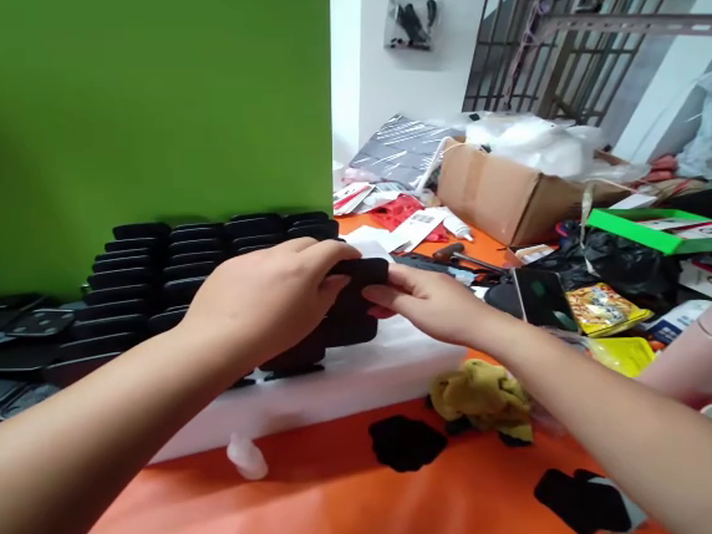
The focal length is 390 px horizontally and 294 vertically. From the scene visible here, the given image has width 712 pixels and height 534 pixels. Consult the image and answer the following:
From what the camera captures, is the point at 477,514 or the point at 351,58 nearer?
the point at 477,514

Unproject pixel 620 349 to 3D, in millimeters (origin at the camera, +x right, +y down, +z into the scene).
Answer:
(363, 150, 517)

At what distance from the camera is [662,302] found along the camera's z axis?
61.1cm

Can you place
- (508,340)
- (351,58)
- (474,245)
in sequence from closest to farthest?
(508,340), (474,245), (351,58)

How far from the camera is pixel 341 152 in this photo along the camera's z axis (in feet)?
4.050

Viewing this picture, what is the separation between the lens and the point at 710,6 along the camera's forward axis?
4.608 ft

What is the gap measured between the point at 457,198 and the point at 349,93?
522 mm

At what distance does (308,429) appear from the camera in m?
0.441

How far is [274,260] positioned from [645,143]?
7.446ft

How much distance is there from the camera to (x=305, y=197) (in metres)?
0.501

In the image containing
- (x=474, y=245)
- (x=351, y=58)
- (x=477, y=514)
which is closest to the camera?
(x=477, y=514)

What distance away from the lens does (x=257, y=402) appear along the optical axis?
0.361m

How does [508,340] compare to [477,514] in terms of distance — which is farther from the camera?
[477,514]

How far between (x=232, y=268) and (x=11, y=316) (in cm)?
42.5

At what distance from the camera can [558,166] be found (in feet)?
2.356

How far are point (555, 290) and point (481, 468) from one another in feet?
1.520

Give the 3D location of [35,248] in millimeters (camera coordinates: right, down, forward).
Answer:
(-394, -30, 501)

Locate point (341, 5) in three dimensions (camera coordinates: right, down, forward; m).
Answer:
(-0.032, -0.816, 0.944)

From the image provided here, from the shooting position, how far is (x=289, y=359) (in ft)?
1.146

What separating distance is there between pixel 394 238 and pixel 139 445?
0.697 m

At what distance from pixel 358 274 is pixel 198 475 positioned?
326 mm

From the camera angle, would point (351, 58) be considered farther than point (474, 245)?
Yes

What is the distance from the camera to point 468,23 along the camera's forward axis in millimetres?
994
